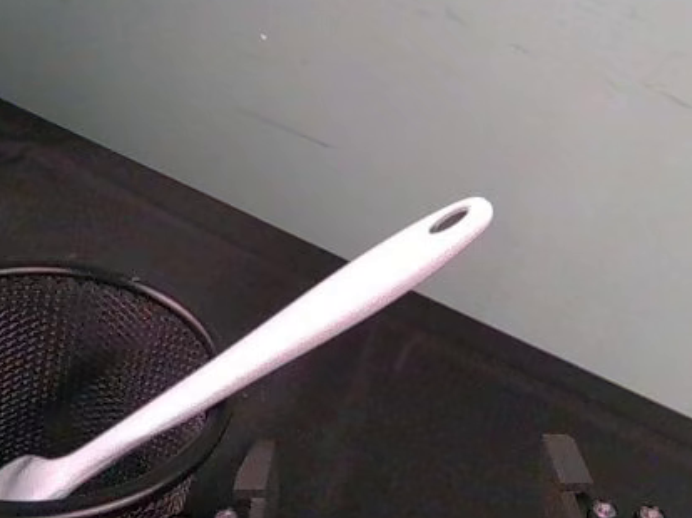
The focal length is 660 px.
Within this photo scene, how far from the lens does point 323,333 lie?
16.1 cm

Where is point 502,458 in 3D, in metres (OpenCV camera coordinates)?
(0.080, 0.102, 0.341)

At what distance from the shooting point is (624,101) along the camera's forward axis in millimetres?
629

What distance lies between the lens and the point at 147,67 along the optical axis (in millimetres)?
786

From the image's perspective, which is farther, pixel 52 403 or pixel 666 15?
pixel 666 15

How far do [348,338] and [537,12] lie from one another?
16.34 inches

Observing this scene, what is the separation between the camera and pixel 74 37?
80.3 centimetres

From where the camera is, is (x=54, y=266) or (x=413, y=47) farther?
(x=413, y=47)

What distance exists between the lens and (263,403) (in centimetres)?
32.9

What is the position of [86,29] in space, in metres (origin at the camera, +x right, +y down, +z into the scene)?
(-0.317, -0.281, 0.791)

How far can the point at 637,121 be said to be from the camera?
2.074ft

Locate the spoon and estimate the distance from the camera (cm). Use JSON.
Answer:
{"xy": [279, 341], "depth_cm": 16.4}

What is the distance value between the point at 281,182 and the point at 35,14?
0.375m

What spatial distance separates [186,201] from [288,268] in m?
0.087

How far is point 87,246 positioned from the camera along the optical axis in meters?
0.380

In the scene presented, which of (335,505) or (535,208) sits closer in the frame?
(335,505)

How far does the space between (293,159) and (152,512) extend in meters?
0.631

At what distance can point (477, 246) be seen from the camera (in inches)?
29.35
